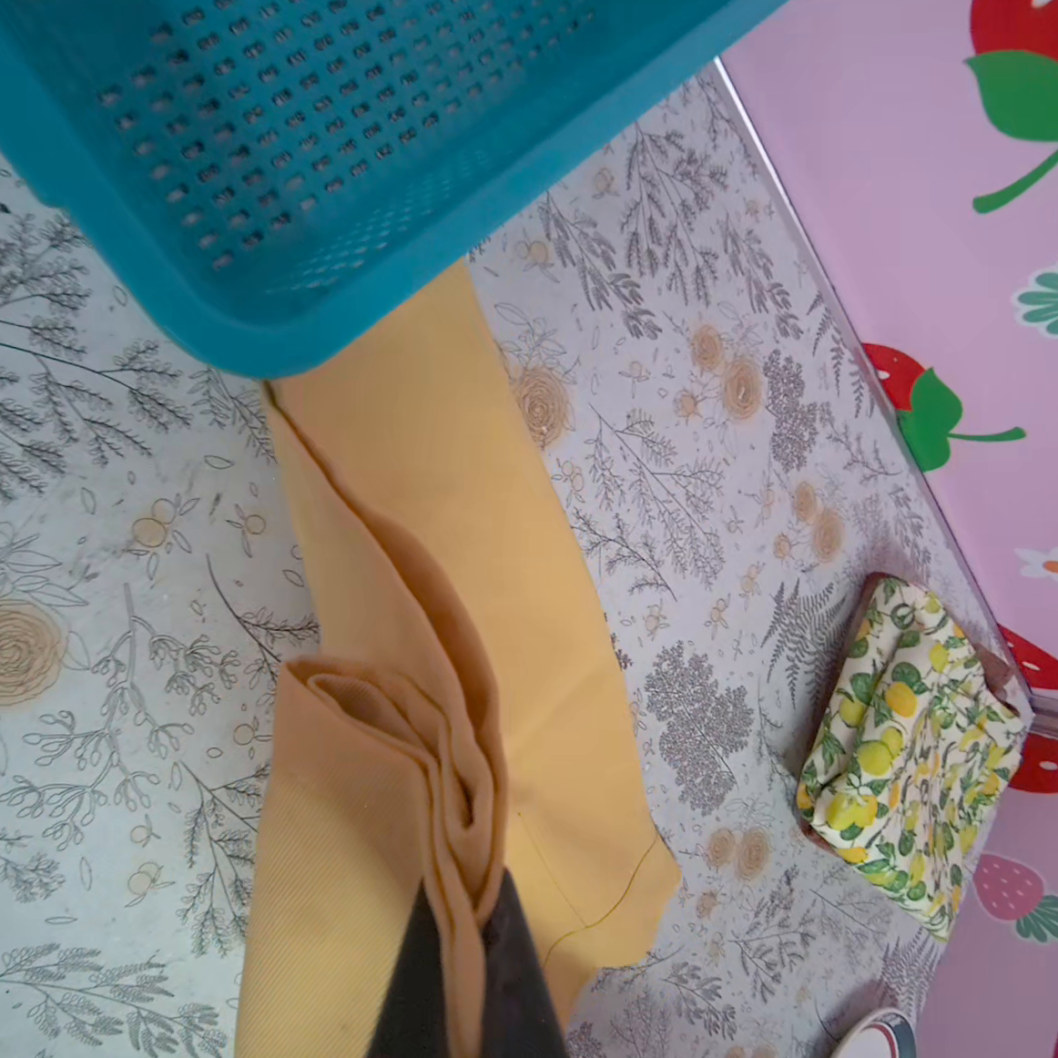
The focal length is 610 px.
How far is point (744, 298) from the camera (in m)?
0.41
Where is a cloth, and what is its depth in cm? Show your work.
Position in the image: (914, 758)
Opposite edges: (864, 874), (963, 632)
Span in the image = √((963 - 864)² + (874 - 632)²) = 261 px
Physical span ≈ 19.8 cm
Depth = focal length · physical span / span in the image = 610 · 19.8 / 261 = 46.3 cm
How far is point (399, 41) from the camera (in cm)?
27.8
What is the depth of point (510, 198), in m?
0.20
